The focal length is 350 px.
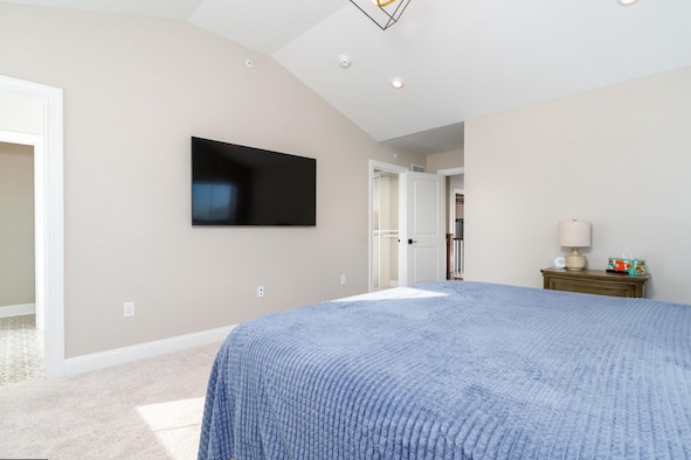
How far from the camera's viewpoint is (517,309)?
5.08 ft

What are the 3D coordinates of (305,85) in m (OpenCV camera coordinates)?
(-0.45, -1.64, 4.02)

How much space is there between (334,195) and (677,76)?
10.5 feet

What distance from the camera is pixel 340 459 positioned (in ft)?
2.75

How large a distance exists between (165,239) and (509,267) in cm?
334

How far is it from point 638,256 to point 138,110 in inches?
167

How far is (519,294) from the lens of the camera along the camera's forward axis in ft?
6.28

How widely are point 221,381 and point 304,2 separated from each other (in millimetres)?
2830

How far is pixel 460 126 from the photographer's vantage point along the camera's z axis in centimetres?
426

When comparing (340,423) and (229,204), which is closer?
(340,423)

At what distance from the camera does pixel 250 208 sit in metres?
3.40

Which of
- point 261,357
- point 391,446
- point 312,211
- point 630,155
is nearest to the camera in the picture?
point 391,446

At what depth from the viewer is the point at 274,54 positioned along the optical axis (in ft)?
12.0

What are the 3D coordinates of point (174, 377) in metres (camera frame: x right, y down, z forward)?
(-1.18, 1.02, 2.40)

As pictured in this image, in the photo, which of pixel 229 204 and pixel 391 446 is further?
pixel 229 204

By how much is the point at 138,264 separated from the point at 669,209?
4.22 metres

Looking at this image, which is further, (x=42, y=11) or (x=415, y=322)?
(x=42, y=11)

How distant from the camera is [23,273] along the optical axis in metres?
4.21

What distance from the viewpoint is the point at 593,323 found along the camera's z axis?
134cm

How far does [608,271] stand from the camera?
2.98 meters

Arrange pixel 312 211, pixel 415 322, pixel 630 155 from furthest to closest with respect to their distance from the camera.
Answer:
pixel 312 211 > pixel 630 155 > pixel 415 322

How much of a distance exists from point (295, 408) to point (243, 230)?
2655 millimetres

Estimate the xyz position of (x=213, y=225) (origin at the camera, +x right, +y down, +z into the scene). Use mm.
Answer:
(-1197, -36, 3168)
